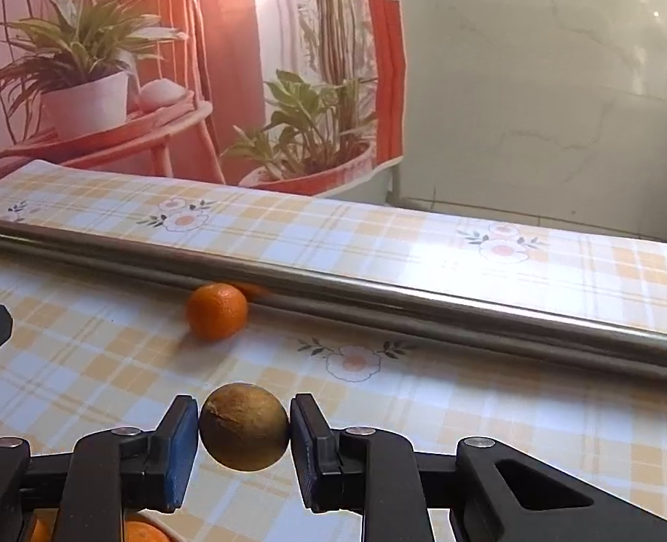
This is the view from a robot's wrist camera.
[request] Can you tell how far the spot at (x=75, y=127) is from the camera?
[reply] Estimated at 736 millimetres.
[request] Of the spot at (x=15, y=345) and the spot at (x=22, y=481), which has the smaller depth?
[reply] The spot at (x=22, y=481) is the nearer one.
[request] Looking at this photo, would you say the spot at (x=290, y=25) is nearer to the camera than the spot at (x=310, y=297)?
[reply] No.
[request] How far away does the spot at (x=48, y=156) sit from the point where this was shot?
[reply] Around 728 millimetres.
[request] Give the depth of the spot at (x=228, y=49) relative to the camera.
[reply] About 865 millimetres from the camera.
[request] how far is the spot at (x=228, y=49) from the spot at (x=290, y=25) in real life
[reply] My estimate is 139 millimetres.
[request] Say how far the spot at (x=310, y=297) is from the spot at (x=48, y=156).
[reply] My estimate is 603 millimetres.
